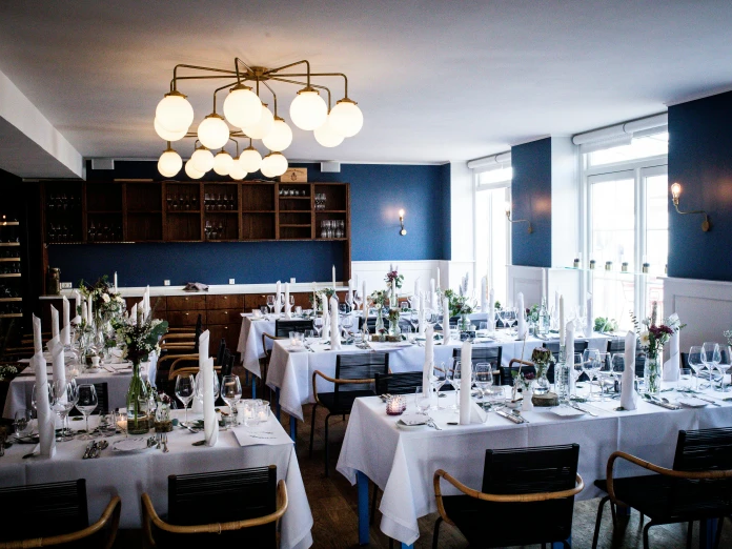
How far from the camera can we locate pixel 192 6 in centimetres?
387

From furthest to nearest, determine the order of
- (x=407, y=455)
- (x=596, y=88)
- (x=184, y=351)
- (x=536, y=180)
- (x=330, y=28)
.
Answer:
(x=536, y=180) > (x=184, y=351) > (x=596, y=88) > (x=330, y=28) > (x=407, y=455)

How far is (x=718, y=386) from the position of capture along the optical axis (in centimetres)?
425

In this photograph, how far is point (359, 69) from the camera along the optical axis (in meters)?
5.39

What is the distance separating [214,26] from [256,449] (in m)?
2.62

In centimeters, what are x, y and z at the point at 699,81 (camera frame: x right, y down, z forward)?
(295, -171, 598)

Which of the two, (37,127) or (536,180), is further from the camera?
(536,180)

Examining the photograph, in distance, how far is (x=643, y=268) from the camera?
768 centimetres

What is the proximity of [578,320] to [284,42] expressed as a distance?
3.95 m

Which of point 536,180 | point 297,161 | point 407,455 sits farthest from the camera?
point 297,161

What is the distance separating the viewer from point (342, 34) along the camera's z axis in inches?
175

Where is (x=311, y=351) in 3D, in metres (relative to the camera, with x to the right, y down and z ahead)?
(-0.47, 0.67, 5.91)

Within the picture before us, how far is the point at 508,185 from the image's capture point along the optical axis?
11.0 m

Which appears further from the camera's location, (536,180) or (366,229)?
(366,229)

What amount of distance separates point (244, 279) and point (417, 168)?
12.1 feet

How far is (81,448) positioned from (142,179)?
27.5 ft

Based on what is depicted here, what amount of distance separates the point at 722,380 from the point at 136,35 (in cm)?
429

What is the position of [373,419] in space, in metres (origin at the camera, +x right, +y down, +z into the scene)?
(0.04, 0.79, 3.71)

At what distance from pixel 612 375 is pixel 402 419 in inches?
56.6

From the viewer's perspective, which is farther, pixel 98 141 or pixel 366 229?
pixel 366 229

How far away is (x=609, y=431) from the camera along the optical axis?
3.61m

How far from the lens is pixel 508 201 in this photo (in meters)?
11.2

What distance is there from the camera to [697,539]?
4003 mm
